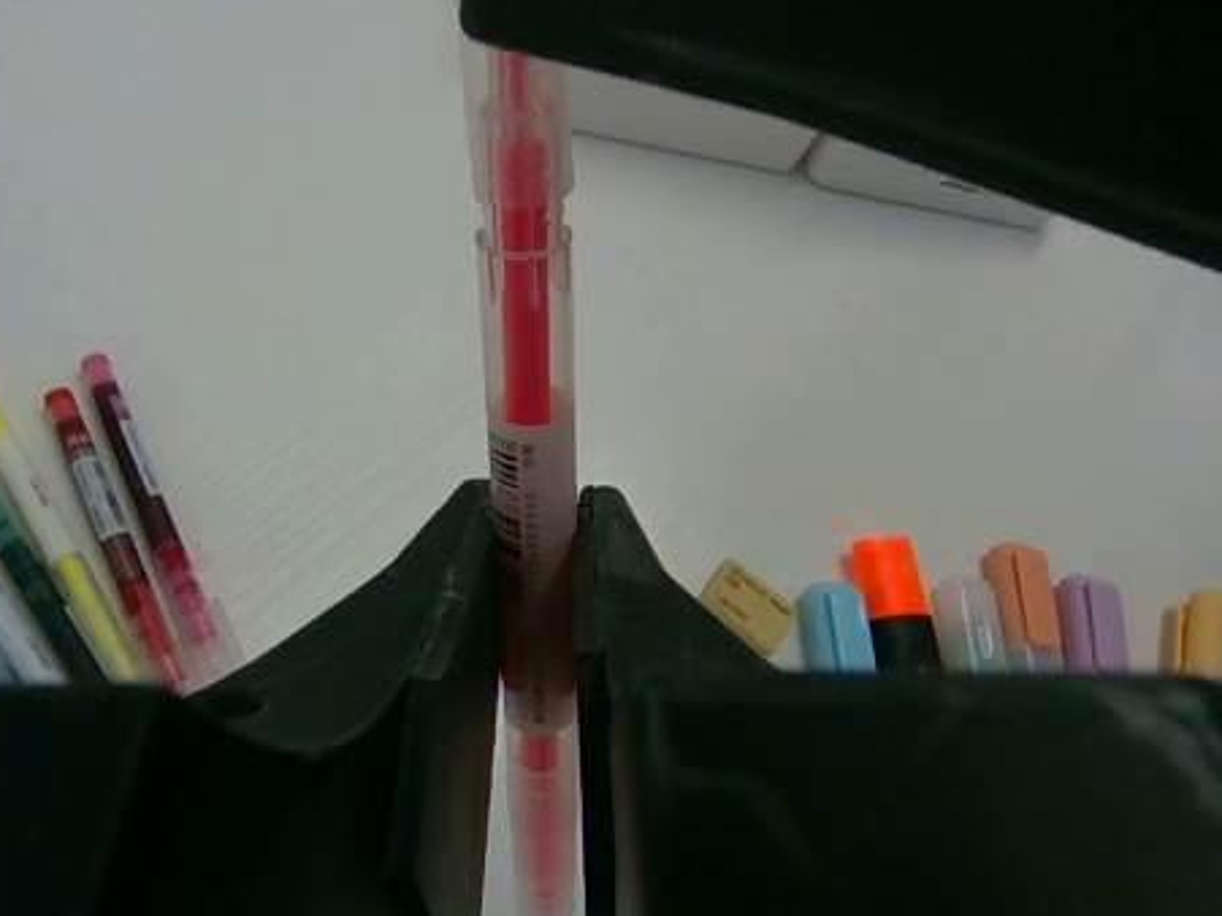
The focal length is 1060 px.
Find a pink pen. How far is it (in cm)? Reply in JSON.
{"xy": [513, 93], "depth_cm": 9.8}
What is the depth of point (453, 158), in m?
0.46
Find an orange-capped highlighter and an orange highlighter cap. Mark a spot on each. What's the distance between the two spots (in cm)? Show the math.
Orange-capped highlighter: pixel (906, 646), depth ≈ 39.0 cm
Orange highlighter cap: pixel (887, 573), depth ≈ 40.4 cm
Difference in the image plane ≈ 2.5 cm
Depth difference = 40.4 - 39.0 = 1.4 cm
Distance = √(difference in the image plane² + depth difference²) = √(2.5² + 1.4²) = 2.9 cm
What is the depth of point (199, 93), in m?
0.44
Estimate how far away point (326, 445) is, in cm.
37.8
